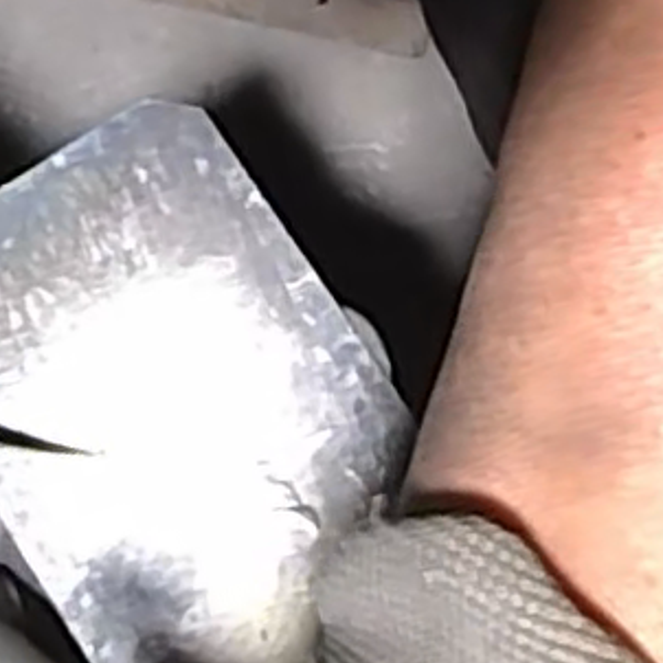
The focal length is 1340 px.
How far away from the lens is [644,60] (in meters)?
0.204

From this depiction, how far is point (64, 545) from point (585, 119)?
0.250 meters

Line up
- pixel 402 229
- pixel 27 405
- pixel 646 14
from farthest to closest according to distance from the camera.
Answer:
pixel 402 229
pixel 27 405
pixel 646 14

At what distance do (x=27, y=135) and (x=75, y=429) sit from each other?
1.084ft

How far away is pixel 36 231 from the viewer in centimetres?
41.8

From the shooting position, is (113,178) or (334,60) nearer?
(113,178)

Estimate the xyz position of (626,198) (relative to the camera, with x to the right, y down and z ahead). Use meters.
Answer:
(0.044, -0.020, 0.198)

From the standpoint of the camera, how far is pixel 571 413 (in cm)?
19.4

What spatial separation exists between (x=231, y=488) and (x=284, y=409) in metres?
0.028

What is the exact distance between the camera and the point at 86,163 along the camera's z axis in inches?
16.57

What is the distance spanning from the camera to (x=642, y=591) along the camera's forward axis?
18.3 cm

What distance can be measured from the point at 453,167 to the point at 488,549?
1.731ft

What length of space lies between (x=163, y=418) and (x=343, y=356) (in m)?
0.058

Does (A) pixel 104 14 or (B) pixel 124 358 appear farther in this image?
(A) pixel 104 14

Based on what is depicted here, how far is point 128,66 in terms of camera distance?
705 millimetres

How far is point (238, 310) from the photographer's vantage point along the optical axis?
0.417 m

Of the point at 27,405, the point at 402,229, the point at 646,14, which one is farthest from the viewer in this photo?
the point at 402,229

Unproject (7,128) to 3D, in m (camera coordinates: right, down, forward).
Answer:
(-0.172, -0.108, 0.705)

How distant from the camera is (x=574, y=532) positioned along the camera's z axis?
18.7cm

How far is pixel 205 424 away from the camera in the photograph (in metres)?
0.412

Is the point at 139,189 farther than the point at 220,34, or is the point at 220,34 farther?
the point at 220,34

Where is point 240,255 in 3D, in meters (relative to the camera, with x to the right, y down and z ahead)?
(-0.029, -0.024, 0.420)

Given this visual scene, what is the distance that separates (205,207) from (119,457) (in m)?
0.081
